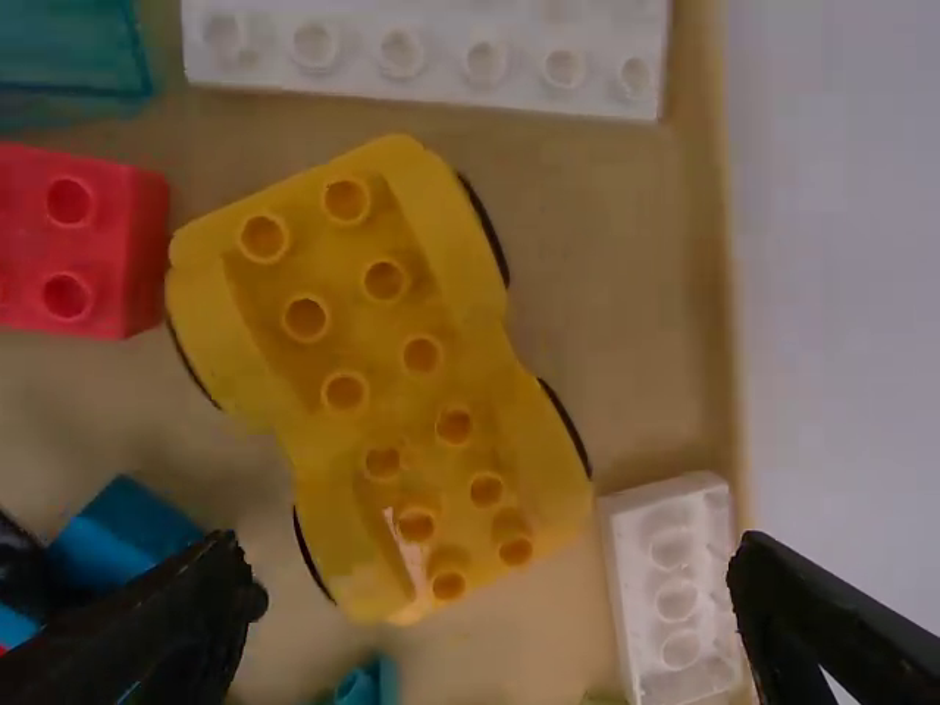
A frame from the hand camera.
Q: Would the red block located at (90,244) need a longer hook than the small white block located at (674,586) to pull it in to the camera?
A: no
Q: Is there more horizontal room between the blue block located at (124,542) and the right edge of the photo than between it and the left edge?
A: yes
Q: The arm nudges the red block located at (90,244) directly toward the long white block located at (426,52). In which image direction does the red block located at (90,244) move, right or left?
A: right
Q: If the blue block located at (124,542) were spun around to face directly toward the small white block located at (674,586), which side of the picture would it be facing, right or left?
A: right
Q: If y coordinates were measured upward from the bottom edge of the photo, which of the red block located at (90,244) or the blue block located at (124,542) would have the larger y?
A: the red block
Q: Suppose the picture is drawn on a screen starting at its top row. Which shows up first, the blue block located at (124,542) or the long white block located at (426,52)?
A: the long white block
